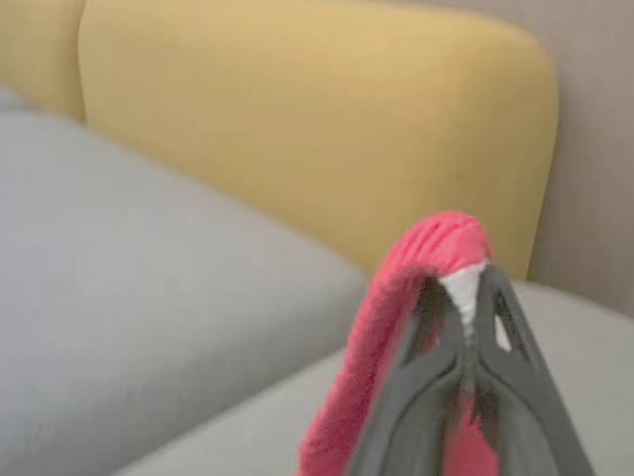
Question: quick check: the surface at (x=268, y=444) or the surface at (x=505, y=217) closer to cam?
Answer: The surface at (x=268, y=444) is nearer the lens.

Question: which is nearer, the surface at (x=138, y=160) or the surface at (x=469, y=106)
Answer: The surface at (x=469, y=106), I think.

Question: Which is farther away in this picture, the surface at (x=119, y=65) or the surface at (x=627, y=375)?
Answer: My answer is the surface at (x=119, y=65).

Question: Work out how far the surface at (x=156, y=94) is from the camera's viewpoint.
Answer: 120.9 centimeters.

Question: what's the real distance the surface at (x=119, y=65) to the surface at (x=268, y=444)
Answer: About 111.1 centimeters apart.

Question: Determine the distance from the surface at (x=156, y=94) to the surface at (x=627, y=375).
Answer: Close to 104.6 centimeters.

